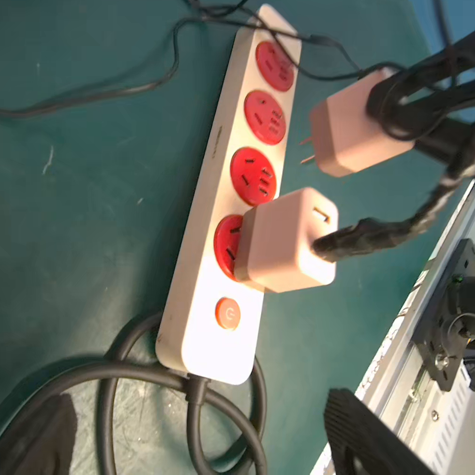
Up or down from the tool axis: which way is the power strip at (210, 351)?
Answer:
Down
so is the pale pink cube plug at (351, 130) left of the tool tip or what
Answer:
Nope
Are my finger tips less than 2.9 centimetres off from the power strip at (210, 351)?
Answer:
Nope
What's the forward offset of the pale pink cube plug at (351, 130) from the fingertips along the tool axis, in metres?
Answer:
0.11 metres
